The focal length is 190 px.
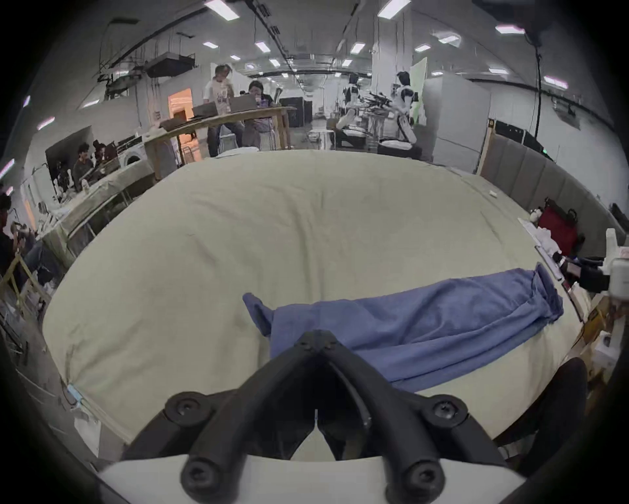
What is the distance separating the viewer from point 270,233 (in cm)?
34.1

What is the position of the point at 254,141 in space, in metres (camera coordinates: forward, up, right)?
(1.988, 1.377, -0.761)

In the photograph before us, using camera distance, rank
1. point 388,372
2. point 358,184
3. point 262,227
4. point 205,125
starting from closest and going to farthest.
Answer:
point 388,372 < point 262,227 < point 358,184 < point 205,125

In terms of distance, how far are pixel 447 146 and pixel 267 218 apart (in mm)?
3409

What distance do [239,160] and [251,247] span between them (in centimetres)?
69.6

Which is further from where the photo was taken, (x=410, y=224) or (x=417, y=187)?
(x=417, y=187)

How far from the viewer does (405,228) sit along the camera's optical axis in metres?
0.363

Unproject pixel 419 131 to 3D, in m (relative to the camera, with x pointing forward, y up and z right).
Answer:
(2.755, 2.334, 2.013)

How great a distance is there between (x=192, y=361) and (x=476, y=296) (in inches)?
14.13

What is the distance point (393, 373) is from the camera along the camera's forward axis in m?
0.132

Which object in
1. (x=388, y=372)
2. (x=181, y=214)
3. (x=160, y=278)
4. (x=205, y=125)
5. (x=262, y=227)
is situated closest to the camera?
(x=388, y=372)

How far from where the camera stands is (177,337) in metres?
0.180

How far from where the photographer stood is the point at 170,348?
16.6 cm

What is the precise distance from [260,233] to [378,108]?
3750mm

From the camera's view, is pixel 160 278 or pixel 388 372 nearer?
pixel 388 372

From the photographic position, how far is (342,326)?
16.2 centimetres

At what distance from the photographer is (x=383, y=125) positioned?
293.0 cm

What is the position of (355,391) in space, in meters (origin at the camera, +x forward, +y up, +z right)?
(0.063, -0.058, 0.017)

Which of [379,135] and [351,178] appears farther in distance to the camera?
[379,135]

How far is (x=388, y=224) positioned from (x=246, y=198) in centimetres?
35.7

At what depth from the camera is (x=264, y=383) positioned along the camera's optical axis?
0.205ft

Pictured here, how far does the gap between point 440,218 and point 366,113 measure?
3.698 metres

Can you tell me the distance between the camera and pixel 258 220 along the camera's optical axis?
0.373m
